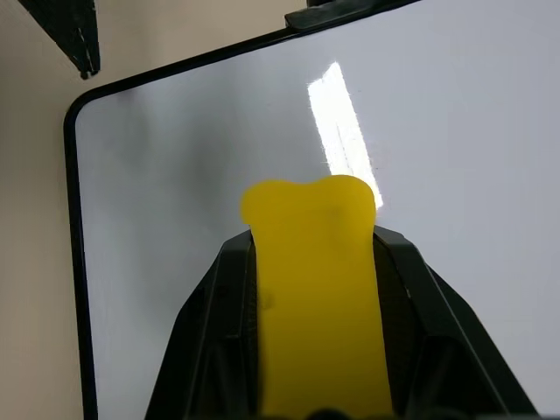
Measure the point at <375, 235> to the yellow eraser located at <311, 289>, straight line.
2.1 cm
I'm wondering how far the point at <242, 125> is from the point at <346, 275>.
6.6 cm
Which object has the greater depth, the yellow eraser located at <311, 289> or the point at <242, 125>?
The point at <242, 125>
